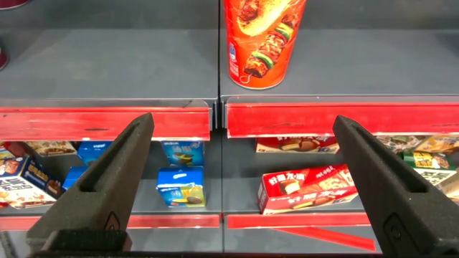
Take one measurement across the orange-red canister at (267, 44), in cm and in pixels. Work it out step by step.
Actual span ≈ 6.5 cm
Endpoints: (227, 44), (293, 44)
Apparent span = 293 − 227 = 66 px
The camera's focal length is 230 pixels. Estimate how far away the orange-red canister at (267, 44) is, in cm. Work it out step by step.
Distance from the camera = focal length × actual span ÷ apparent span = 230 × 6.5 ÷ 66 = 22.7 cm
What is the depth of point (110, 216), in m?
0.076
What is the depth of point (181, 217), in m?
0.553
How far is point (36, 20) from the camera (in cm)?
35.4
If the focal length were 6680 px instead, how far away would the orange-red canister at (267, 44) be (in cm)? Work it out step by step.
Distance from the camera = focal length × actual span ÷ apparent span = 6680 × 6.5 ÷ 66 = 657.9 cm
